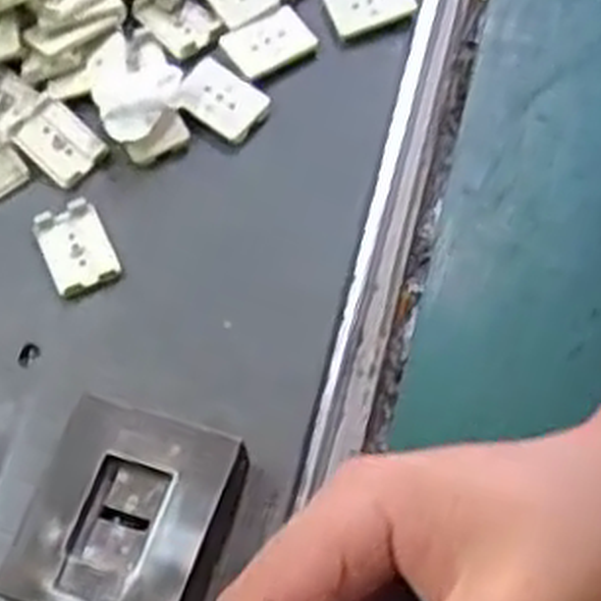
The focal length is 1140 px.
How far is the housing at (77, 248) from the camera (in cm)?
47.8
